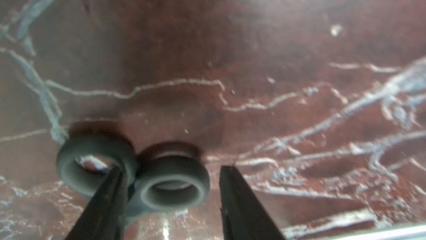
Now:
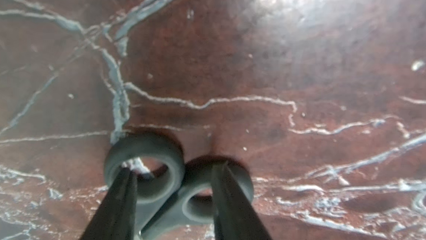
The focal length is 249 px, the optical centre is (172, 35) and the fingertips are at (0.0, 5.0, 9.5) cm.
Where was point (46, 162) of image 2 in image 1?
out of view
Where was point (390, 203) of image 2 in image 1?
[347, 166]
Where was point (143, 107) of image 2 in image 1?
[72, 103]
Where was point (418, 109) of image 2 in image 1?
[348, 73]
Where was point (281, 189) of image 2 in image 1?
[235, 165]
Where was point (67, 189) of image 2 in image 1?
[30, 186]
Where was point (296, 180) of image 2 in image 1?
[247, 155]
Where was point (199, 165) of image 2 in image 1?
[149, 153]
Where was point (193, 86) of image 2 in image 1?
[114, 77]
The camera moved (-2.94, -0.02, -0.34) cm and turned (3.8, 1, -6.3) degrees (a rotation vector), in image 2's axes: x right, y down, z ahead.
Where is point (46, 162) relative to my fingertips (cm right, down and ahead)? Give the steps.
Same point in image 1: out of view, so can't triangulate
Estimated depth ≈ 10.9 cm
Right of the camera ≈ -5.5 cm
Down from the camera ≈ 5.2 cm
From the fingertips = (right, down, depth) - fingertips = (-5.5, 5.2, 10.9) - (0.0, 5.0, 9.5) = (-5.5, 0.2, 1.4) cm
Between the fingers? no
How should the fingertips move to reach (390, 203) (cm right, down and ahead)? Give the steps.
Same point in image 1: (347, 166)
Lens distortion: small
With the camera's turn undone = (347, 166) rotated by (-3.8, -1, 6.3) degrees = (331, 205)
Shift in x = 331 - 390 = -59 px
Pixels from centre = 331 - 172 = 159 px
Depth = (focal length · move right - pixels from centre · move ahead) / shift = (249 · (-2.94) - 159 · (-0.34)) / (-59) = (-732.06 - (-54.06)) / (-59) = -678 / (-59) = 11.5 cm
Right of the camera ≈ 10.1 cm
Down from the camera ≈ 7.3 cm
From the fingertips = (right, down, depth) - fingertips = (10.1, 7.3, 11.5) - (0.0, 5.0, 9.5) = (10.1, 2.3, 2.0) cm
Between the fingers? no
